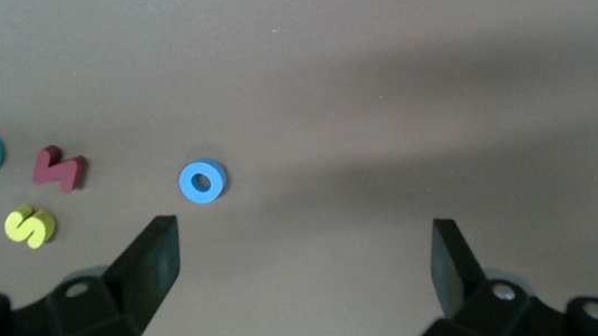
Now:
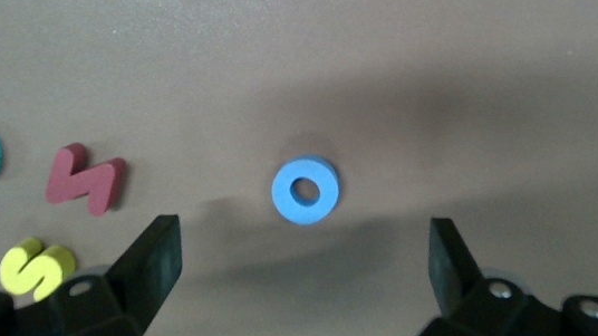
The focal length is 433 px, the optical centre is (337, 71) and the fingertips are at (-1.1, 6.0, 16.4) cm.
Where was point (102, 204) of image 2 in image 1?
[69, 186]
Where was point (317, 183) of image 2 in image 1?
[209, 178]
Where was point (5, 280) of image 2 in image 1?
[8, 231]
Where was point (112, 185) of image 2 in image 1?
[75, 175]
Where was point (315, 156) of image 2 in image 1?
[208, 160]
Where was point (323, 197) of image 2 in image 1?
[212, 187]
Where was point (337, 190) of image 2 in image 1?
[222, 182]
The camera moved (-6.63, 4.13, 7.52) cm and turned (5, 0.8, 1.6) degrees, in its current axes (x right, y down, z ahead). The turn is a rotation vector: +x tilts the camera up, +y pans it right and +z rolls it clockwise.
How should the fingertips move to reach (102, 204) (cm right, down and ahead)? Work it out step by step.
In image 1: (69, 186)
Lens distortion: small
With the camera's turn undone = (69, 186) rotated by (-5, -0.8, -1.6) degrees = (57, 237)
Disparity in x = 57 - 102 = -45 px
Pixels from centre = 57 - 337 = -280 px
Depth = (focal length * move right - pixels from centre * move ahead) / disparity = (433 * (-6.63) - (-280) * 7.52) / (-45) = (-2870.79 - (-2105.6)) / (-45) = -765.19 / (-45) = 17.0 cm
Right of the camera ~ -9.4 cm
Down from the camera ~ 5.3 cm
Offset = (right, down, depth) - fingertips = (-9.4, 5.3, 17.0) - (-1.1, 6.0, 16.4) = (-8.3, -0.7, 0.6) cm
Would closing now pinch that exact spot? no
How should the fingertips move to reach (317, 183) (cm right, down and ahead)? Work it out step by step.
In image 1: (209, 178)
Lens distortion: small
With the camera's turn undone = (209, 178) rotated by (-5, -0.8, -1.6) degrees = (203, 223)
Disparity in x = 203 - 317 = -114 px
Pixels from centre = 203 - 337 = -134 px
Depth = (focal length * move right - pixels from centre * move ahead) / disparity = (433 * (-6.63) - (-134) * 7.52) / (-114) = (-2870.79 - (-1007.68)) / (-114) = -1863.11 / (-114) = 16.3 cm
Right of the camera = (x - centre x) * depth / focal length = (317 - 337) * 16.3 / 433 = -0.8 cm
Down from the camera = (y - centre y) * depth / focal length = (183 - 71) * 16.3 / 433 = 4.2 cm
Offset = (right, down, depth) - fingertips = (-0.8, 4.2, 16.3) - (-1.1, 6.0, 16.4) = (0.3, -1.8, -0.1) cm
Would closing now pinch that exact spot? maybe
